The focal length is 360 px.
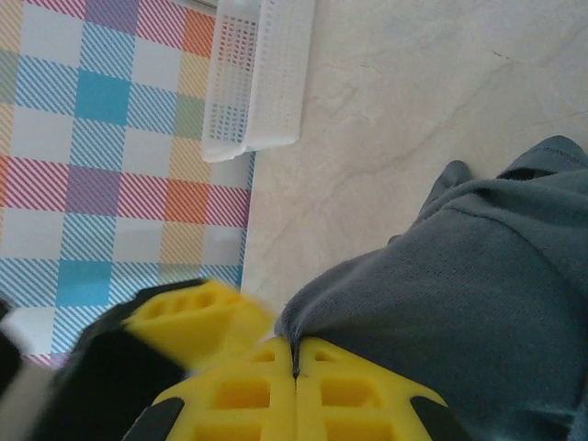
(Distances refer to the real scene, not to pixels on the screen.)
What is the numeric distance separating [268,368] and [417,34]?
0.410 meters

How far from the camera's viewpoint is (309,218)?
540 mm

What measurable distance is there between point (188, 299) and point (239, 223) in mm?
644

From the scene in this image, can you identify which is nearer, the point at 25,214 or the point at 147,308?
the point at 147,308

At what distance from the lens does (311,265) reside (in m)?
0.523

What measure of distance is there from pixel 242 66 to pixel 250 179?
235 mm

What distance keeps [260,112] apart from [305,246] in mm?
206

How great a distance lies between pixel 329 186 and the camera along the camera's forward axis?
19.79 inches

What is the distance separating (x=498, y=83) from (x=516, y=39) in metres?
0.034

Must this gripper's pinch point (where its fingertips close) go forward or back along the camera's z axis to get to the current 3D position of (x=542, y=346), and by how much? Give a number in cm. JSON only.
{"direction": "forward", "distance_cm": 4.4}

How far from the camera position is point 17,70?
59.8cm

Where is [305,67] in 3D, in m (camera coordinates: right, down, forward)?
(0.025, -0.246, 0.574)

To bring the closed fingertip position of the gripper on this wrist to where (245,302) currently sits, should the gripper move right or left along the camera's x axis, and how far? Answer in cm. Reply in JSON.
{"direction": "left", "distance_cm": 2.0}

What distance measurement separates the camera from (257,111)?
0.511 metres

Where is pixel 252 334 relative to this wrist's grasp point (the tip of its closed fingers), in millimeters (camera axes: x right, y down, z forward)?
(-18, 14, 65)

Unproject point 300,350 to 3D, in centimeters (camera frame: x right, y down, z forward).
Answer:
(0.3, 2.9, 8.2)

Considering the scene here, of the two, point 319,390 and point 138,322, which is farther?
point 138,322

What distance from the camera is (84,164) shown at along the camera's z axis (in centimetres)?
65.4

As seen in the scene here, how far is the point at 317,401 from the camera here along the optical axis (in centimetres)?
6.3

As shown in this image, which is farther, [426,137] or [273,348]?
[426,137]

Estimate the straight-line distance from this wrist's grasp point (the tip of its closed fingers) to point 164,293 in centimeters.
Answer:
10.1

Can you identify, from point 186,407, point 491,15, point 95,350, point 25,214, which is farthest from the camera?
point 25,214

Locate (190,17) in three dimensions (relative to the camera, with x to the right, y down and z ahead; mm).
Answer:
(-201, -413, 724)

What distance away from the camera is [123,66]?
0.674m

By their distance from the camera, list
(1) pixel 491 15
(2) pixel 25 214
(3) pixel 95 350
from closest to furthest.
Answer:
(3) pixel 95 350, (1) pixel 491 15, (2) pixel 25 214

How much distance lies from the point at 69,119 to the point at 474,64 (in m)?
0.643

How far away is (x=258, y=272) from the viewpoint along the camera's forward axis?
683mm
